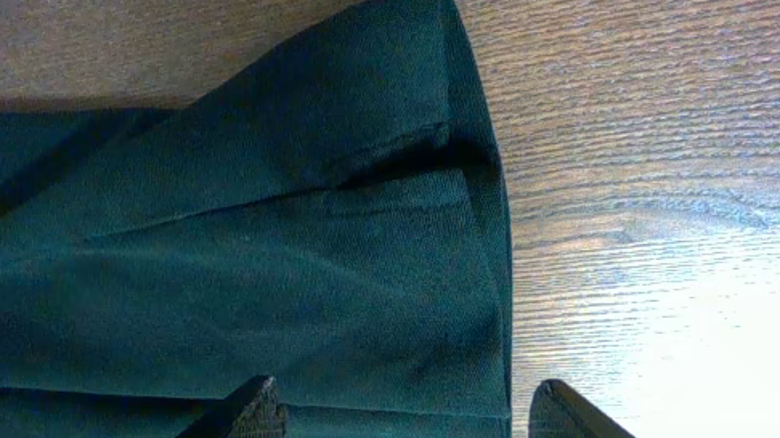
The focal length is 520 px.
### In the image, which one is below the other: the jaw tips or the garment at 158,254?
the jaw tips

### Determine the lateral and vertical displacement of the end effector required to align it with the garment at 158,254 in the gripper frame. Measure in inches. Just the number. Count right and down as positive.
(-3.8, 1.1)

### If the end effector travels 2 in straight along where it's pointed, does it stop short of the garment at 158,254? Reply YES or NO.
YES

